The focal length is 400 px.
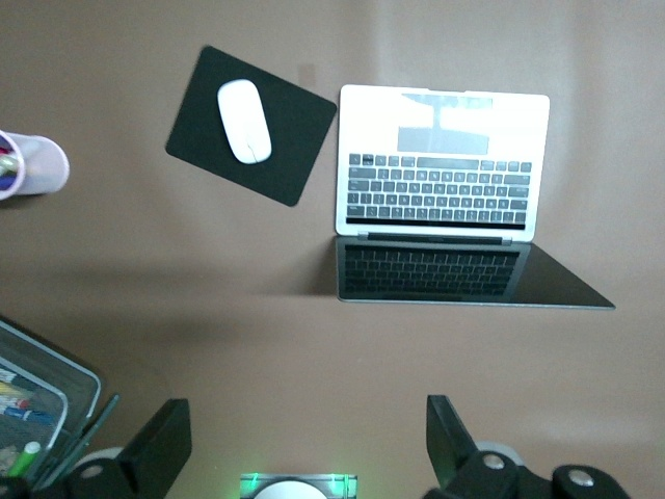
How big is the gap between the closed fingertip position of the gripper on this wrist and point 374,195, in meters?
0.458

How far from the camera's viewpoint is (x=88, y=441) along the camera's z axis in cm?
60.8

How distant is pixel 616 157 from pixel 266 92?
0.528 metres

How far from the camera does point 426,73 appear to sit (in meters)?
0.572

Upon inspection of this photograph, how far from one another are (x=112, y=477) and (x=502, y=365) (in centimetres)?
65.1

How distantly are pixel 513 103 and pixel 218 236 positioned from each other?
1.553 ft

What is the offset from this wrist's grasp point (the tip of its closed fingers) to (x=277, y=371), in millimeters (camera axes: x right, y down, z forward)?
(-82, 125, 477)

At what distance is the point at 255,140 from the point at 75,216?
293mm

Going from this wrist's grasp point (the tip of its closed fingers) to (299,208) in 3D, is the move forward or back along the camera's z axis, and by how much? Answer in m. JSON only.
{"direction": "forward", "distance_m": 0.435}

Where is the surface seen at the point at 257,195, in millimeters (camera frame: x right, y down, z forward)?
(-116, -85, 594)

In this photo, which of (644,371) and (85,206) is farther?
(644,371)

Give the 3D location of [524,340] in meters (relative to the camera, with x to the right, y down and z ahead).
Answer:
(0.303, 0.139, 0.644)

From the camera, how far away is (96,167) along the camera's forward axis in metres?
0.580

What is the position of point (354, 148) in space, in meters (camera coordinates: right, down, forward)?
(0.028, -0.152, 0.580)

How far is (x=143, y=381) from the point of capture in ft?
2.087

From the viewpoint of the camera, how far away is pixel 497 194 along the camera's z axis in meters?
0.598

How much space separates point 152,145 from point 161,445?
0.543 meters

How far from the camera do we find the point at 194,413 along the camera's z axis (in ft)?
2.127

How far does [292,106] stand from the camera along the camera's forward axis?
57.4cm

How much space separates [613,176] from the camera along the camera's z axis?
0.604 m

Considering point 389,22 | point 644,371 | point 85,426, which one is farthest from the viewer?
point 644,371

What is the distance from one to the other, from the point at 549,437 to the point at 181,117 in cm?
77.6

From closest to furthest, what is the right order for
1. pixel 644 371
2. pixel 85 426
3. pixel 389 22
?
pixel 389 22 → pixel 85 426 → pixel 644 371

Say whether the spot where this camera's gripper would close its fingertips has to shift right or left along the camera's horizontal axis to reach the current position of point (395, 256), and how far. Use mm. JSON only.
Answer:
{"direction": "right", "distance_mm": 89}

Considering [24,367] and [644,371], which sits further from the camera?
[644,371]

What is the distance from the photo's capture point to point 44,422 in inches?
22.97
